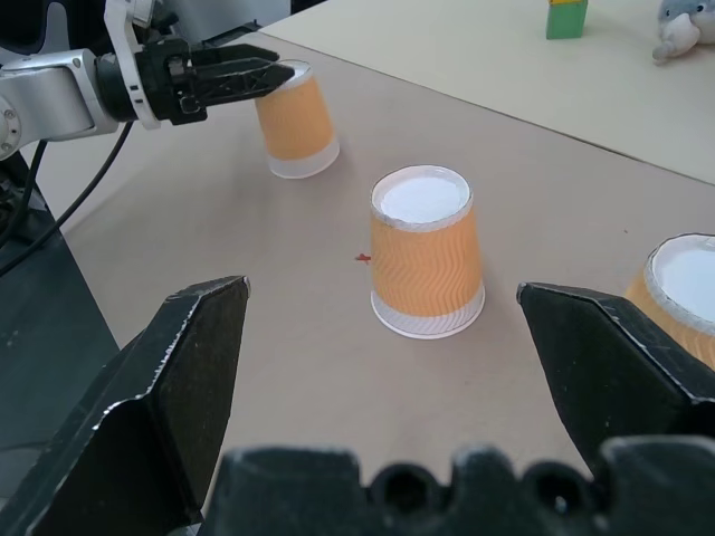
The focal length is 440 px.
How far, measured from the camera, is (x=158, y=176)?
17.76 inches

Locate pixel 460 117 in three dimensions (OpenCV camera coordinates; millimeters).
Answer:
(109, -144, 442)

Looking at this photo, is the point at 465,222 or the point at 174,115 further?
the point at 174,115

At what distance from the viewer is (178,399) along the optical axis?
6.3 centimetres

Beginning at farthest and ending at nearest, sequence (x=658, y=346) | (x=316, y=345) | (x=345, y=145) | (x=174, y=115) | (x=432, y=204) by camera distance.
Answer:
(x=345, y=145) > (x=174, y=115) > (x=316, y=345) > (x=432, y=204) > (x=658, y=346)

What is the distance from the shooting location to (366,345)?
272 millimetres

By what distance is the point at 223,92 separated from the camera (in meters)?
0.339

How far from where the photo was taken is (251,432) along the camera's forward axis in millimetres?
244

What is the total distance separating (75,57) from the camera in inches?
12.40

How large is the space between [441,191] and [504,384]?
0.110m

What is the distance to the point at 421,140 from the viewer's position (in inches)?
16.70

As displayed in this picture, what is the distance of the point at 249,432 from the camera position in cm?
24.4

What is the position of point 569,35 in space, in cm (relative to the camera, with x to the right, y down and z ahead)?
(25.7, -26.9, 52.3)

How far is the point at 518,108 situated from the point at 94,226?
16.42 inches

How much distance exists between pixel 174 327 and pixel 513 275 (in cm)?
26.1

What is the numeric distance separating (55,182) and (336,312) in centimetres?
37.2

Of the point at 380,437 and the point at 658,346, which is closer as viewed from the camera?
the point at 658,346

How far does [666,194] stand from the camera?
32.3 cm

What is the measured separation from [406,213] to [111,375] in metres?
0.184

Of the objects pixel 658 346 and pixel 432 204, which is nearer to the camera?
pixel 658 346

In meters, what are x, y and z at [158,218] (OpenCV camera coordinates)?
(-0.173, -0.040, 0.399)

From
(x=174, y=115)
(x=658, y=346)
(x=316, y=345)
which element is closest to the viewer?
(x=658, y=346)

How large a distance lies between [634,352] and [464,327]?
0.681 ft
